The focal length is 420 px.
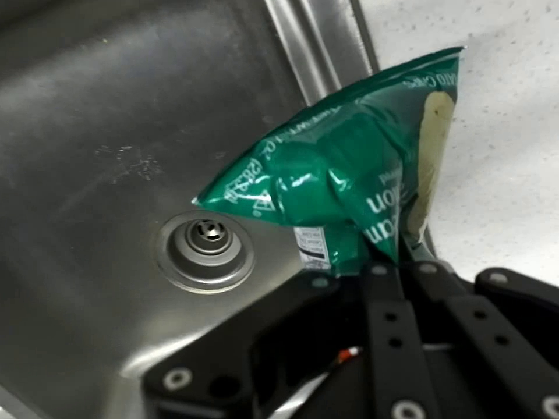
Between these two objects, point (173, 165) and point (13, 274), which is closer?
point (173, 165)

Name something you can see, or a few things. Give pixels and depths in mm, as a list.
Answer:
- drain (207, 251): 529 mm

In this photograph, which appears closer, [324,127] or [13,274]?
[324,127]

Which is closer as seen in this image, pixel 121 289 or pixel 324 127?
pixel 324 127

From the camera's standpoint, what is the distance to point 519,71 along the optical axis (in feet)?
0.873

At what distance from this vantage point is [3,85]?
1.281 ft

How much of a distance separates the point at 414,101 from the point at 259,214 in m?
0.063

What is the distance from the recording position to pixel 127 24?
36.3 centimetres

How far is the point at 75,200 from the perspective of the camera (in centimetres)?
45.3

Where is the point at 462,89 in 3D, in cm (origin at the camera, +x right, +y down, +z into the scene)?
(11.9, -7.9, 27.1)

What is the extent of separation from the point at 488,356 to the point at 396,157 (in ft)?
0.219

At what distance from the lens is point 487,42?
256mm

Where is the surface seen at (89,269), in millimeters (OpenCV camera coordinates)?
(-216, 68, 498)

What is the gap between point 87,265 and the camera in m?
0.495

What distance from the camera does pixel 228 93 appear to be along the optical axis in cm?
39.7

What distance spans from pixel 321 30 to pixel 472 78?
0.104m

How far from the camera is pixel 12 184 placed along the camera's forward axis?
43.9 centimetres

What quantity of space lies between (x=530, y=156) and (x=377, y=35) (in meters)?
0.147
